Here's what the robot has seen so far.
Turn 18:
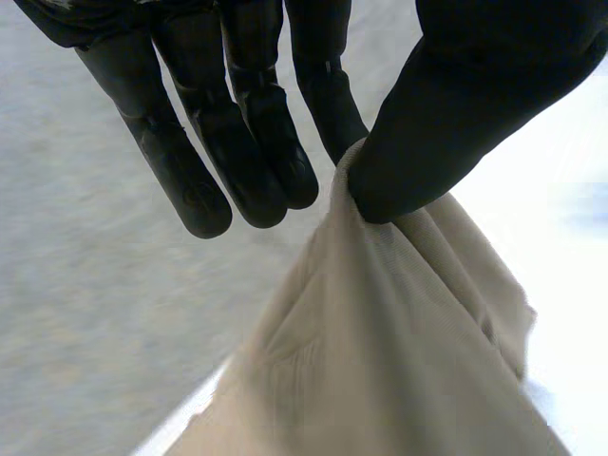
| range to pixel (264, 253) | 623 millimetres. |
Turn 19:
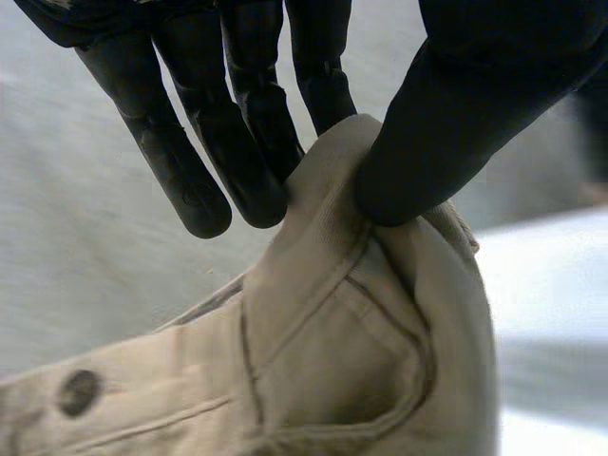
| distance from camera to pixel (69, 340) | 570 millimetres. |
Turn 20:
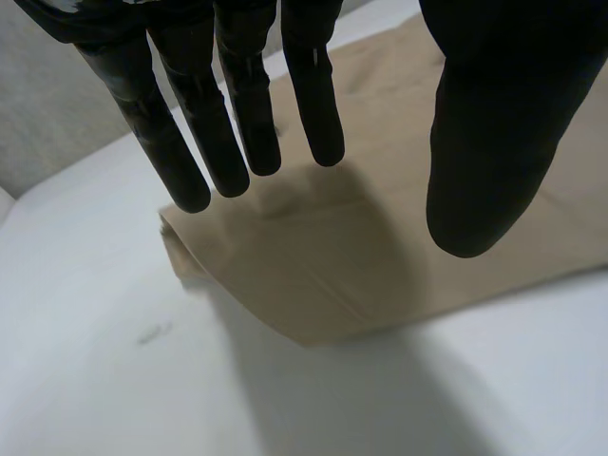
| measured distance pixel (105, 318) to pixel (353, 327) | 199 millimetres. |
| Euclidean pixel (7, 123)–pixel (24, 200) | 133 millimetres. |
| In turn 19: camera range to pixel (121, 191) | 643 millimetres. |
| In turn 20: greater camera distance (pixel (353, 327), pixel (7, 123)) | Pixel (7, 123). |
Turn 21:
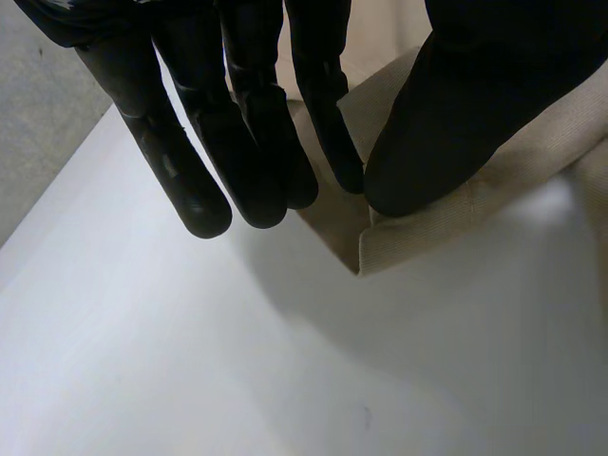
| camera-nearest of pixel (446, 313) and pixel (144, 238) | Pixel (446, 313). |
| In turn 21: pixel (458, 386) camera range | 106 millimetres. |
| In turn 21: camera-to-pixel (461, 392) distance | 105 millimetres. |
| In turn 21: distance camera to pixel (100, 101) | 532 millimetres. |
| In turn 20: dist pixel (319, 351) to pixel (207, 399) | 66 millimetres. |
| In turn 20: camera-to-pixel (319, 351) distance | 195 millimetres. |
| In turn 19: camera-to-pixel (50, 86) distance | 625 millimetres. |
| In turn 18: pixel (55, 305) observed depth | 497 millimetres. |
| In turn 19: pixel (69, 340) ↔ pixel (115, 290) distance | 97 millimetres. |
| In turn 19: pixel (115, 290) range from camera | 610 millimetres. |
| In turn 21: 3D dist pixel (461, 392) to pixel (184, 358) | 126 millimetres. |
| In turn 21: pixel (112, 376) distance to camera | 205 millimetres. |
